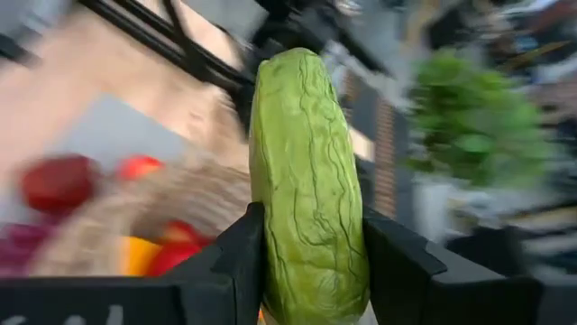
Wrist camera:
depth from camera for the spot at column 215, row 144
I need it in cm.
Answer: 58.5
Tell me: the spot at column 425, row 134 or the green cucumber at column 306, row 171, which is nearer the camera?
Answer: green cucumber at column 306, row 171
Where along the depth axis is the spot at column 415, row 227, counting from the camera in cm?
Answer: 251.2
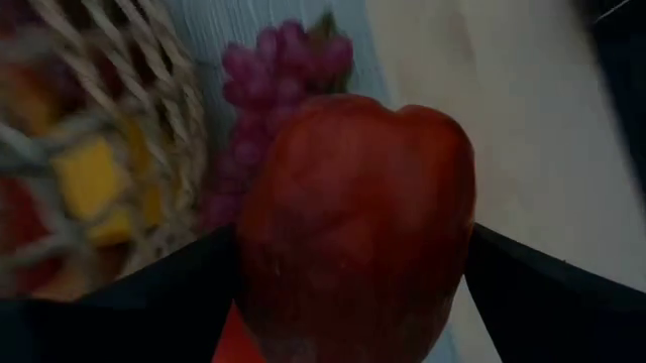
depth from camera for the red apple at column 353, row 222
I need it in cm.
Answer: 7.8
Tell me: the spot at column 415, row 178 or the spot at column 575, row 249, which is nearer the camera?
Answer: spot at column 415, row 178
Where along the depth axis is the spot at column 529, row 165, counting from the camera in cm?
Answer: 20.9
